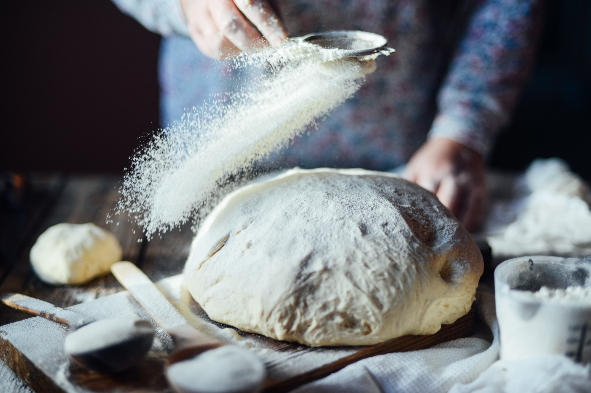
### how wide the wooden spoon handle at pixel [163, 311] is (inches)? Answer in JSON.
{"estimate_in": 0.7}

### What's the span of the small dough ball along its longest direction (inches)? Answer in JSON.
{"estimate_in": 3.8}

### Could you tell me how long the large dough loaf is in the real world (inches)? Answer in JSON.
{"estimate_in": 9.5}

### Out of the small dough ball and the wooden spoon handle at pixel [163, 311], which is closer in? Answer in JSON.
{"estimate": "wooden spoon handle"}

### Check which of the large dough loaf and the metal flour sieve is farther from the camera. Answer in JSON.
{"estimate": "metal flour sieve"}

